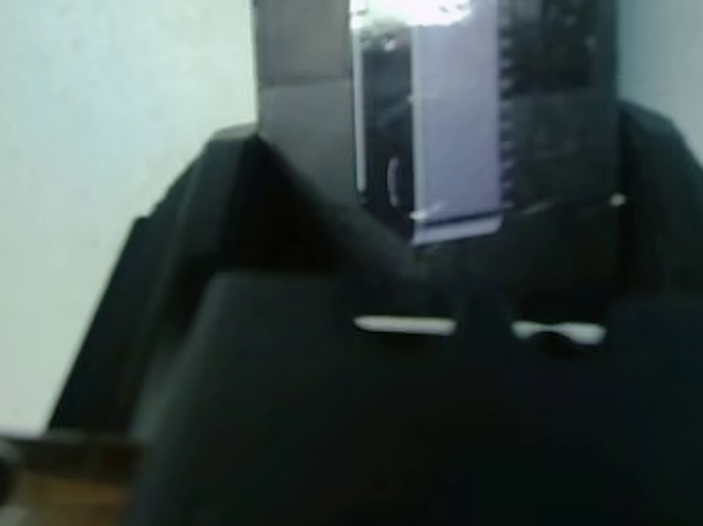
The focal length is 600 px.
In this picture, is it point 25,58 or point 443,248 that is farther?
point 25,58

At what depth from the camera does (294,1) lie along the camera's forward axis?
0.093 meters

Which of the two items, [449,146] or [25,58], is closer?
[449,146]

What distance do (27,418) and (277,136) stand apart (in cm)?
11.4

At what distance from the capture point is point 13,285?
165 mm

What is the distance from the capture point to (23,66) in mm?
151

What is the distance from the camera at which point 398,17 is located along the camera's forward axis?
3.47 inches

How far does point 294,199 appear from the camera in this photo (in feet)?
0.328

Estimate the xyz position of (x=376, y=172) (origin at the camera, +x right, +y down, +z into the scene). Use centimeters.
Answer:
(0.4, -1.4, 9.4)

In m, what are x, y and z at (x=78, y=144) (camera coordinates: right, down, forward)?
(-0.065, -0.029, 0.155)

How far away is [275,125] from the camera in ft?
0.324

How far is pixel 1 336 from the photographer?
6.62 inches

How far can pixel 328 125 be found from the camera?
3.76 inches

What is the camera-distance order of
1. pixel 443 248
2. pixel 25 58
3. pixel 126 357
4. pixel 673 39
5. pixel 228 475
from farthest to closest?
pixel 25 58 > pixel 673 39 > pixel 443 248 > pixel 126 357 > pixel 228 475

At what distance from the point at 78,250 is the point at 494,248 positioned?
0.365ft

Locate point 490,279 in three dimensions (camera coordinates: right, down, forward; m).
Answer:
(0.021, 0.003, 0.093)

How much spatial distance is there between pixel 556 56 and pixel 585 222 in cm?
2.6

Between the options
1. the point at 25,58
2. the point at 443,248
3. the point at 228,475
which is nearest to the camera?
the point at 228,475

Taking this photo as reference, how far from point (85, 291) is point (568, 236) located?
0.400 ft

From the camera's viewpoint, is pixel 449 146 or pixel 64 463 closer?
pixel 64 463

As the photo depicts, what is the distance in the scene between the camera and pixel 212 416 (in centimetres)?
5.2

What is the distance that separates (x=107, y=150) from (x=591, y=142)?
0.383 ft

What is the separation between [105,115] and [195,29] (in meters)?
0.030
